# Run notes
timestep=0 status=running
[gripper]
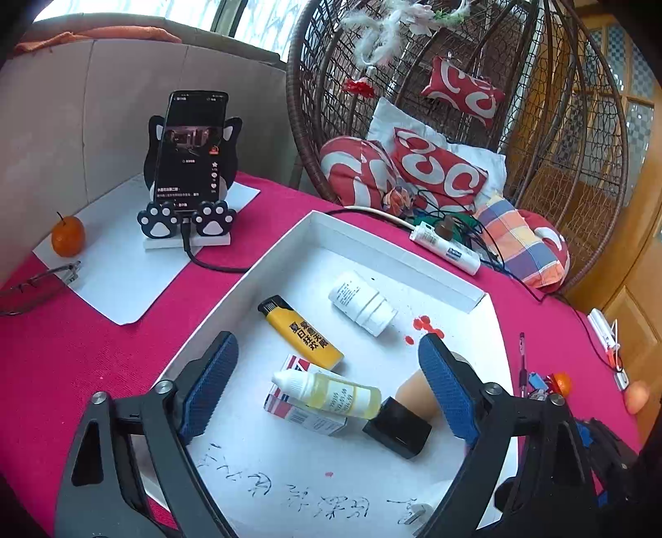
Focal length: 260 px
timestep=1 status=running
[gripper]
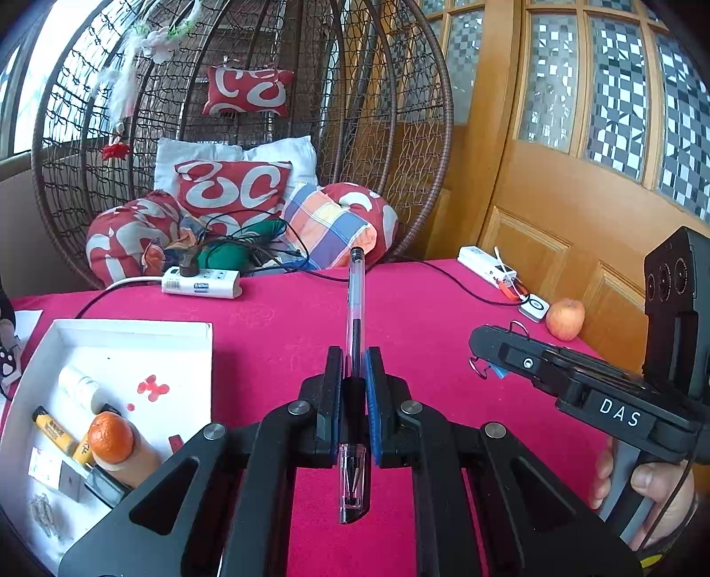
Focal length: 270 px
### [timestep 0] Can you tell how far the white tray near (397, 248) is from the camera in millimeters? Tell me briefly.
Depth: 292 millimetres.

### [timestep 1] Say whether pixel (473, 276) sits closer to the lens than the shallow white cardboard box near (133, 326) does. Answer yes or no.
no

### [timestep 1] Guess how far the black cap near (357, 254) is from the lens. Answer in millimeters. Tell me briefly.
Estimated at 166 millimetres.

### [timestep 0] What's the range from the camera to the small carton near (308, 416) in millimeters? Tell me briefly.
I'd say 132 millimetres.

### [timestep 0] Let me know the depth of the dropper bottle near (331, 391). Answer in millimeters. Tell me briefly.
About 126 millimetres from the camera.

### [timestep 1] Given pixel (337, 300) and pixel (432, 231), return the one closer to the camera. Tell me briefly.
Pixel (337, 300), by the look of it.

